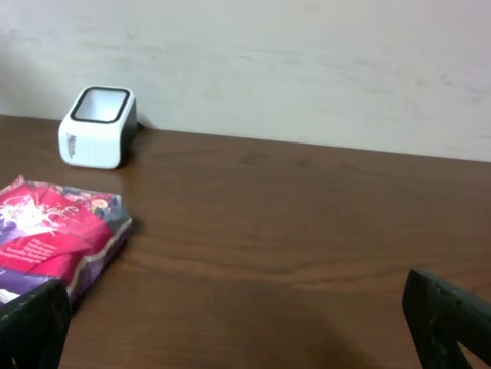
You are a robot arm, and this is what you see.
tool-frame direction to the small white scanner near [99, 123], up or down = down
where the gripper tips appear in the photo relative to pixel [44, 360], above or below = above
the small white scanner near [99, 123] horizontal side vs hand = left
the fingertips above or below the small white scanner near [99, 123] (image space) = below
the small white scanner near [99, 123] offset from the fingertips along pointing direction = 38.2 cm
